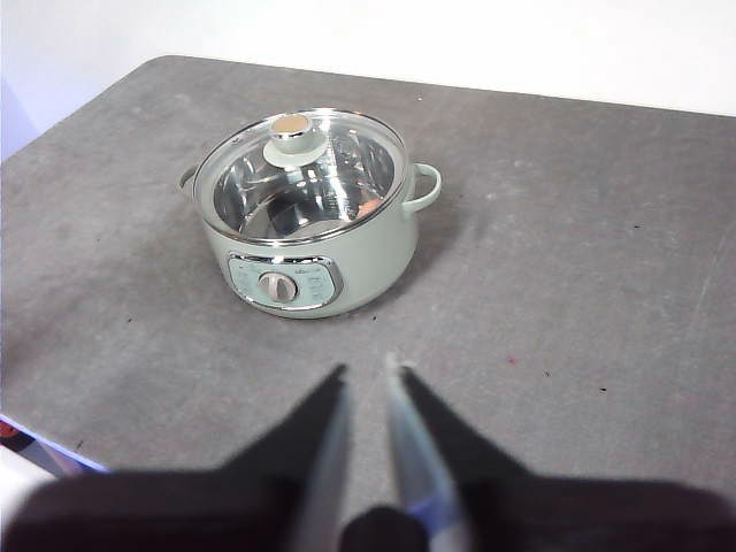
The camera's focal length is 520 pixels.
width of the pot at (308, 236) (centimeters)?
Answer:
Roughly 23.9cm.
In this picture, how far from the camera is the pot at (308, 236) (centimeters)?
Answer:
Roughly 50.5cm.
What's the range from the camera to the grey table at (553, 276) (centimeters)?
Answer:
Roughly 60.8cm.
